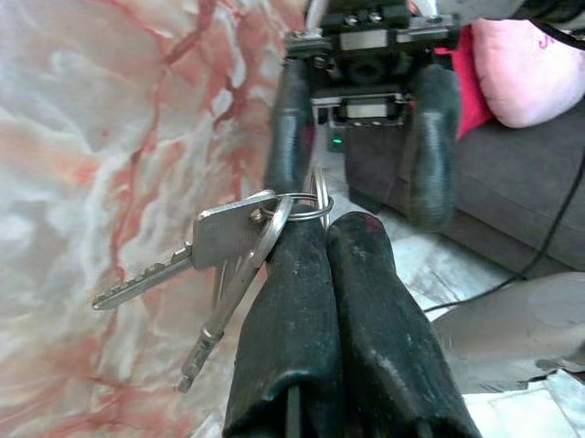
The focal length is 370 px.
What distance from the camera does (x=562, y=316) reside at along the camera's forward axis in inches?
11.54

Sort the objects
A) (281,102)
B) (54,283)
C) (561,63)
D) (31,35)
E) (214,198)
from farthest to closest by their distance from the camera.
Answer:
(561,63) > (214,198) > (54,283) > (31,35) > (281,102)

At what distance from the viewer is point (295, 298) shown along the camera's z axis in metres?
0.06

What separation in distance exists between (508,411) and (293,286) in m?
1.21

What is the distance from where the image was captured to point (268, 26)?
0.38 meters

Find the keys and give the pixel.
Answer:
(214, 243)

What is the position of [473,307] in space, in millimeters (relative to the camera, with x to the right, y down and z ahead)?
(175, 87, 360)

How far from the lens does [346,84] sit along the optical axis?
17.7cm

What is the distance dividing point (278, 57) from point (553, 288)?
35.0cm

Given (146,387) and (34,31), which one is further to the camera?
(146,387)

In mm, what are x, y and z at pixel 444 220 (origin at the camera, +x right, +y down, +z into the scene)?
(49, 0, 121)

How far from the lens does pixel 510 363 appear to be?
0.32 m

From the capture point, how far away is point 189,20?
296 mm

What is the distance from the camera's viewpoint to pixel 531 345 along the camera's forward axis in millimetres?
306

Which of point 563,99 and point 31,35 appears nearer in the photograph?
point 31,35

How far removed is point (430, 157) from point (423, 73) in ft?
0.13

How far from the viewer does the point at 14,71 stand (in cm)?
21.4

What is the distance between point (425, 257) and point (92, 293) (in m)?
1.06
